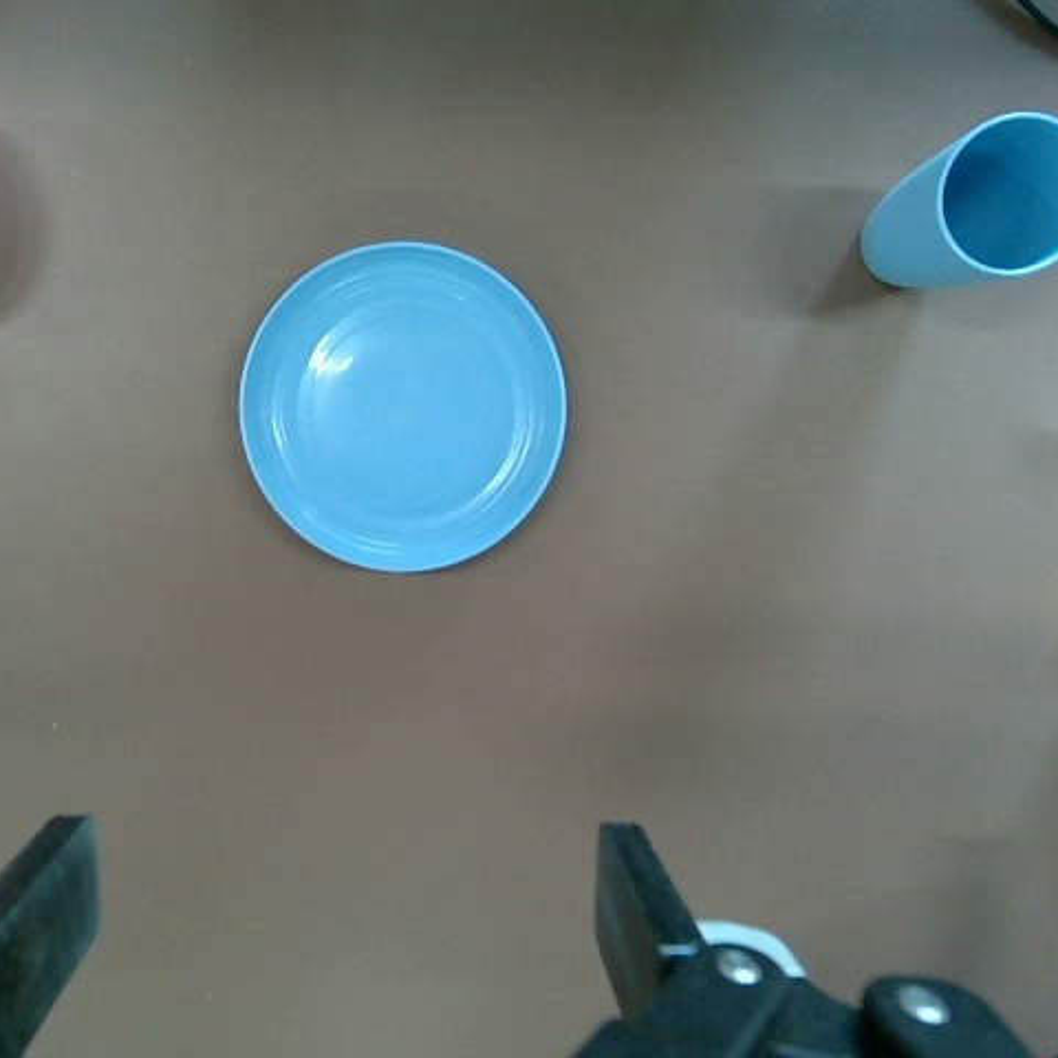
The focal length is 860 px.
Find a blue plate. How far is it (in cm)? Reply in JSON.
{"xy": [402, 406], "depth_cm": 54.0}
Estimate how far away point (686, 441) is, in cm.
54.3
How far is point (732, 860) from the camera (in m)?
0.573
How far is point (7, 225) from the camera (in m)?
0.537
